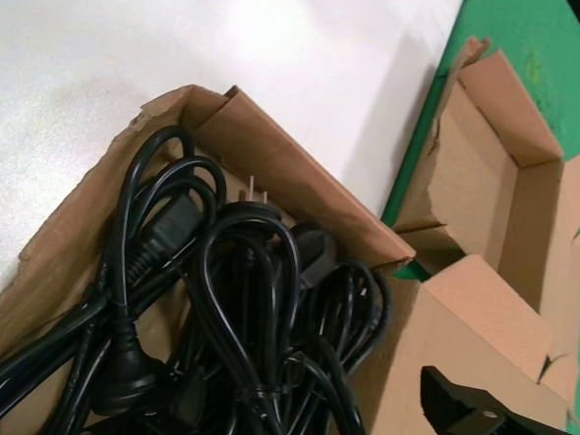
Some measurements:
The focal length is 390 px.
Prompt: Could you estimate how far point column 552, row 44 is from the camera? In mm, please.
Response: 682 millimetres

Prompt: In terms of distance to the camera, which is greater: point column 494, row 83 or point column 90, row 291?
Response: Point column 494, row 83

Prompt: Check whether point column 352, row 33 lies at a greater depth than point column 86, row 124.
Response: Yes

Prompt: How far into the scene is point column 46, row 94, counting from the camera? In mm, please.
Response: 214 millimetres

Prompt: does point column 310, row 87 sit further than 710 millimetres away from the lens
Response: No

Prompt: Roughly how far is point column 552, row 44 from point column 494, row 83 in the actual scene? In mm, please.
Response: 366 millimetres

